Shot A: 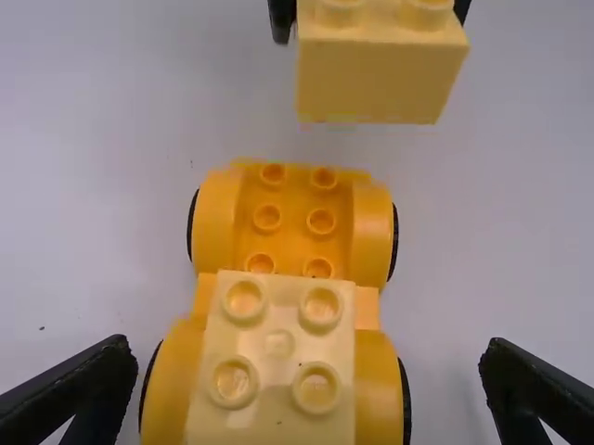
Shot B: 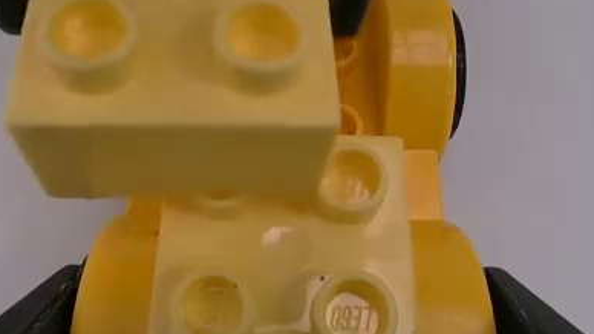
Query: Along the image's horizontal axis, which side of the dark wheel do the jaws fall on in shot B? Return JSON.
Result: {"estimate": "left"}
